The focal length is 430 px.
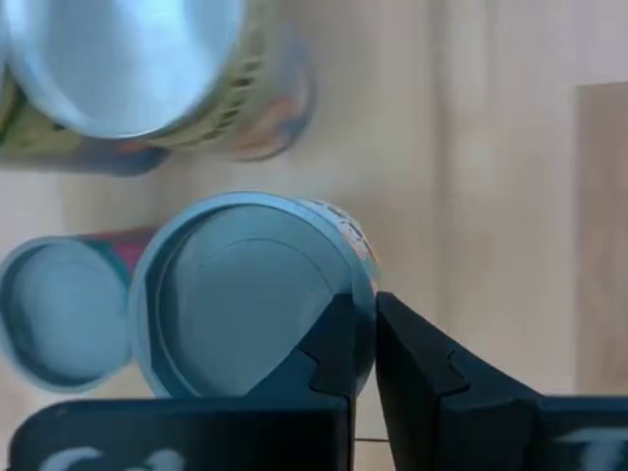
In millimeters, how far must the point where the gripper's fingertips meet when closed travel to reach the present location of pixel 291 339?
23

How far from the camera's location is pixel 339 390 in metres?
0.060

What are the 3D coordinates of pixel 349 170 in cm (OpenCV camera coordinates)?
(2.1, -3.7, 24.5)

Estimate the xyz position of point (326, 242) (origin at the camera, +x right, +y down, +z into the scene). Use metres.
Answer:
(0.003, 0.002, 0.112)

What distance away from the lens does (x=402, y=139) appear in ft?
0.780

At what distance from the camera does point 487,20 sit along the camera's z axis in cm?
22.2

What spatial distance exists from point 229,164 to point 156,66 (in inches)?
5.66

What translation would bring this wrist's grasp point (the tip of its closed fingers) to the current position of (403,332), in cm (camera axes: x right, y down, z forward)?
(0.4, -0.2, -2.8)

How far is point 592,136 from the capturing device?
8.62 inches

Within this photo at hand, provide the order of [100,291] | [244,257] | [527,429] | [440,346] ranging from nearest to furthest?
[527,429]
[440,346]
[244,257]
[100,291]

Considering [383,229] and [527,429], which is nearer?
[527,429]

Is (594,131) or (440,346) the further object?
(594,131)

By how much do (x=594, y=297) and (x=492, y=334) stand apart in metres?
0.058

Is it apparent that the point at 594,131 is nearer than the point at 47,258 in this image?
No

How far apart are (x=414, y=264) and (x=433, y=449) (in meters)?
0.190

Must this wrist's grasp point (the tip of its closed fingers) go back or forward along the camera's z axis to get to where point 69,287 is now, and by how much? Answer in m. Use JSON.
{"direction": "forward", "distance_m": 0.072}

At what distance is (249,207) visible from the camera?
0.116 metres

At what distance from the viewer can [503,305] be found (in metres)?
0.238

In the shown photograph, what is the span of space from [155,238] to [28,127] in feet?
0.207

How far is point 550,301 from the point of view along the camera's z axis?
233mm

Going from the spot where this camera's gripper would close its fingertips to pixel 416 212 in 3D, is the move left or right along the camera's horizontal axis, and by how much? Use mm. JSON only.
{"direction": "right", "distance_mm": 46}

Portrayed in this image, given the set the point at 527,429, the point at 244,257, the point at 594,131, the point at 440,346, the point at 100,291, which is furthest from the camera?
the point at 594,131

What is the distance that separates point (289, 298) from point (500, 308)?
0.552 ft

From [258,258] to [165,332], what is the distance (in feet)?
0.122

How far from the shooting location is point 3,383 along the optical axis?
1.023ft

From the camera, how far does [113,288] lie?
0.581 ft

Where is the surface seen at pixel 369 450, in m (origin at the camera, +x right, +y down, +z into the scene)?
(0.034, 0.133, 0.258)
